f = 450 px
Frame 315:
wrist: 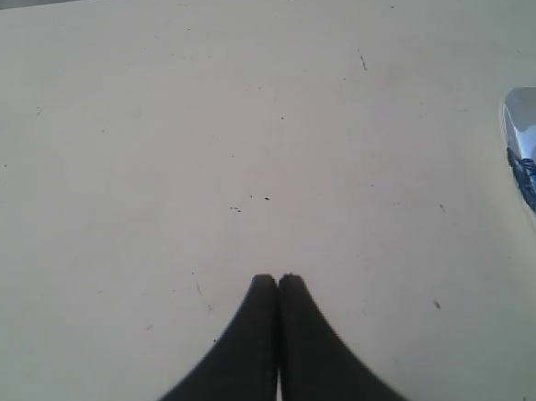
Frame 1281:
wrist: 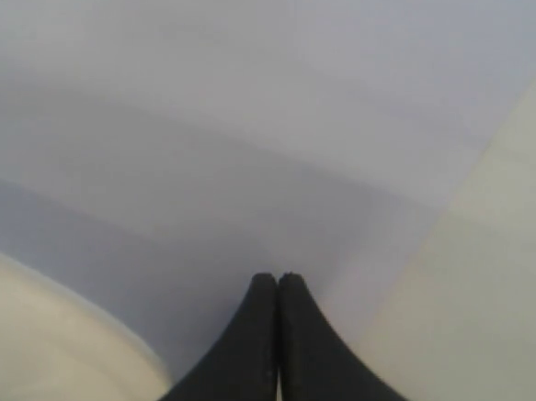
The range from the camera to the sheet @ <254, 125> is 14.1 cm.
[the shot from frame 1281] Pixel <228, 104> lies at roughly 14.1 cm from the camera.
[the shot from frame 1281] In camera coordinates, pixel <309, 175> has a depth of 14.1 cm.
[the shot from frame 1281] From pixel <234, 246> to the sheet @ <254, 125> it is 3.8 cm.
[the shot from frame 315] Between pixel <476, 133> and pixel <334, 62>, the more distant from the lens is pixel <334, 62>.
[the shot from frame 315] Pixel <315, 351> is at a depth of 8.1 cm.
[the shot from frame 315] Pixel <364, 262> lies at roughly 26.8 cm from the camera.
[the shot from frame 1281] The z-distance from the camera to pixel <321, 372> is 7.4 cm.
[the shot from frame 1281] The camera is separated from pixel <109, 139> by 13.4 cm.
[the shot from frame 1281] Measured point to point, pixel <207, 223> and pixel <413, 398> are 7.9 cm apart.
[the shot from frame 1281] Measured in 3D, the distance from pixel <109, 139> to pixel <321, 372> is 9.3 cm.
